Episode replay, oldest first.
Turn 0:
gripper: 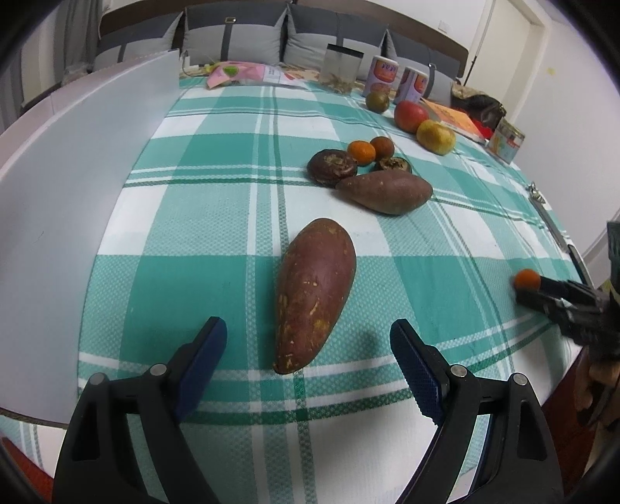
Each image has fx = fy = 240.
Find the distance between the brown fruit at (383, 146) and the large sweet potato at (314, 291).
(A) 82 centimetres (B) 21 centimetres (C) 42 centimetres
B
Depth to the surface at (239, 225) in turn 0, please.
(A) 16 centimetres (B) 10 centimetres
A
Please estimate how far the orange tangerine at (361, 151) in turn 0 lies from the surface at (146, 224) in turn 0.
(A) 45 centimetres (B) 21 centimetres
B
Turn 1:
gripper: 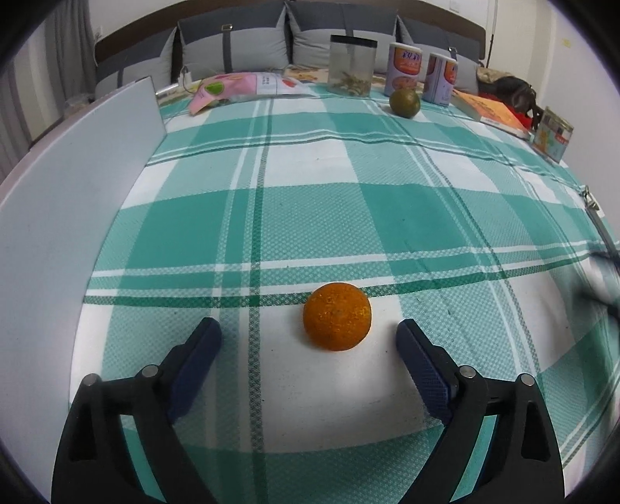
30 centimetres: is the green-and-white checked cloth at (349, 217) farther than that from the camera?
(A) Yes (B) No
B
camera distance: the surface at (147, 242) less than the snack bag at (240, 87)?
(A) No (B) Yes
B
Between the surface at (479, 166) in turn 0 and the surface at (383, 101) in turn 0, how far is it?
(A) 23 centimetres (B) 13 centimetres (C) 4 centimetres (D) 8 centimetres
A
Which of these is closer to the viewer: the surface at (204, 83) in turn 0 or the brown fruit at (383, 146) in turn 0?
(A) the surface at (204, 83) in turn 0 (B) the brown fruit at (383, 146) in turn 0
B
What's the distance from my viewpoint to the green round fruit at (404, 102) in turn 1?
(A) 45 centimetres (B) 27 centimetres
B
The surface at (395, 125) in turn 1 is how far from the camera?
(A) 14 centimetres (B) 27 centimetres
B
